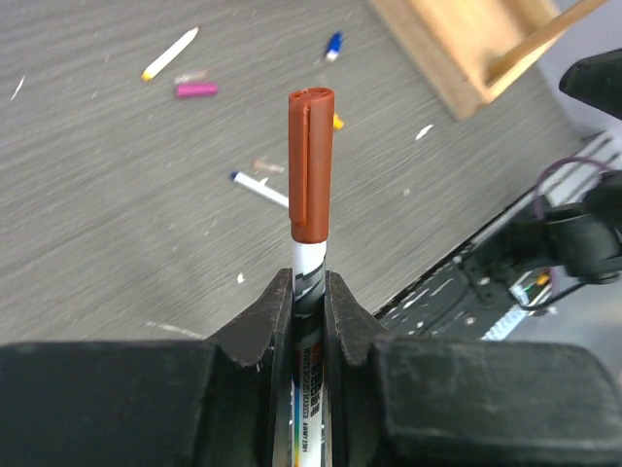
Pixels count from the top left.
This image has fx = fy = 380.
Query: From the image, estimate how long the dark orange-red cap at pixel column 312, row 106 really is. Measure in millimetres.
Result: That's around 42mm.
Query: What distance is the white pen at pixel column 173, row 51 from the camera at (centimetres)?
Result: I'd estimate 40cm.
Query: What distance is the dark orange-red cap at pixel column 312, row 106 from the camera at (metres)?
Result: That's 0.10m.
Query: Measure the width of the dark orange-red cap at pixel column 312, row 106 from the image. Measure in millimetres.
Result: It measures about 12mm.
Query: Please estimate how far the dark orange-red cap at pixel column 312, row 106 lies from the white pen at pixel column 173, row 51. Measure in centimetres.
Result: About 37cm, straight-line.
